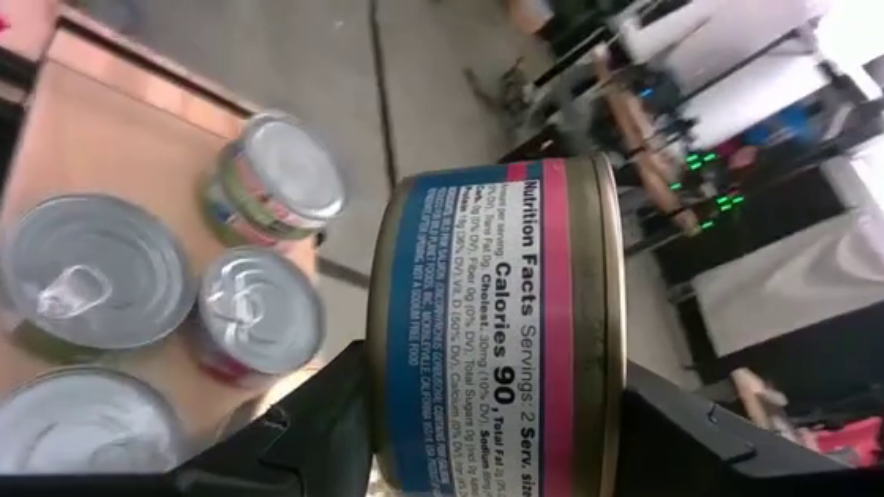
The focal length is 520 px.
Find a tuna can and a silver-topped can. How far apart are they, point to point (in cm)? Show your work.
Tuna can: at (498, 340), depth ≈ 8.5 cm
Silver-topped can: at (280, 179), depth ≈ 32.5 cm
Offset across the image ≈ 13.3 cm
Depth offset = 32.5 - 8.5 = 24.0 cm
Straight-line distance = √(offset across the image² + depth offset²) = √(13.3² + 24.0²) = 27.4 cm
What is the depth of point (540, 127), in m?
3.65
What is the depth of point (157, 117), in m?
0.36
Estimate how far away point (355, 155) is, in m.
2.26
